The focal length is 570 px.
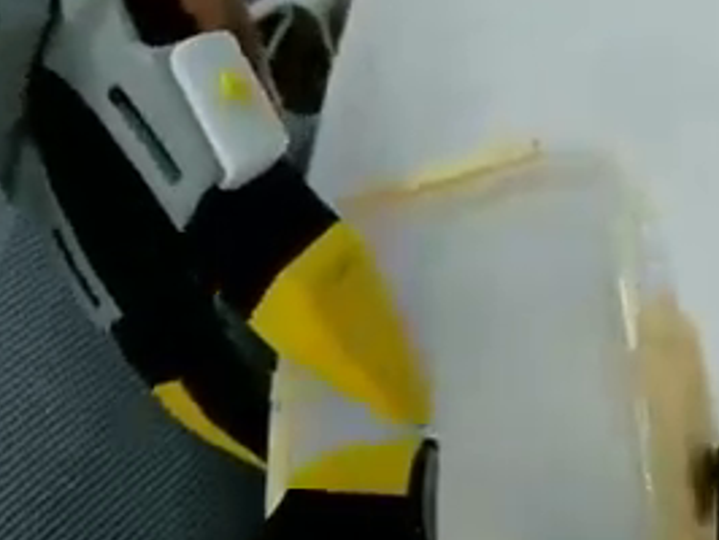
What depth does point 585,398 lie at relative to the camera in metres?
0.185

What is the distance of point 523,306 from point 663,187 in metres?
0.072

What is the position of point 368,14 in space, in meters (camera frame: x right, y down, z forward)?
(-0.002, -0.177, 0.379)

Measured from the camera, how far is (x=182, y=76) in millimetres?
105

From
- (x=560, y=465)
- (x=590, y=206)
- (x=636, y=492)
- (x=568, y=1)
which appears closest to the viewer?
(x=636, y=492)

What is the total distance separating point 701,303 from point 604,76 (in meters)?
0.121

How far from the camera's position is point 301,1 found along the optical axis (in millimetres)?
631

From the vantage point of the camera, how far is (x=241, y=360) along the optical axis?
0.179m

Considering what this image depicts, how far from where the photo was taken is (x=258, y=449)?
174 millimetres

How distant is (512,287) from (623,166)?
67 mm

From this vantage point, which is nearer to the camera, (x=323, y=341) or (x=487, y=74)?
(x=323, y=341)

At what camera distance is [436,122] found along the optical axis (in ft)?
0.939

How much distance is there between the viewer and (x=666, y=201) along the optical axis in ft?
0.629

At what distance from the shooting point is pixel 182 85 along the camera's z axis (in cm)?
10.5

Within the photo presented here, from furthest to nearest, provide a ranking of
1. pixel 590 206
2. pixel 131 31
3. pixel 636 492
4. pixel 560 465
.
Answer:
pixel 590 206
pixel 560 465
pixel 636 492
pixel 131 31

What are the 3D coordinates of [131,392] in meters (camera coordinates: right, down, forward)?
(-0.118, 0.062, 0.267)

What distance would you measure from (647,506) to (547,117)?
173 millimetres

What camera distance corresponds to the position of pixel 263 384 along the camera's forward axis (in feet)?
0.597

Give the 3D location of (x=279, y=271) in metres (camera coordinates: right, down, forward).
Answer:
(-0.016, 0.001, 0.117)

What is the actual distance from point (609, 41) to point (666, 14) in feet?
0.105

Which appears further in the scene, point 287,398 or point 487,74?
point 487,74

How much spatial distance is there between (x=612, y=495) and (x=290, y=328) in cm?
12.2

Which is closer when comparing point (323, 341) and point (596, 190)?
point (323, 341)
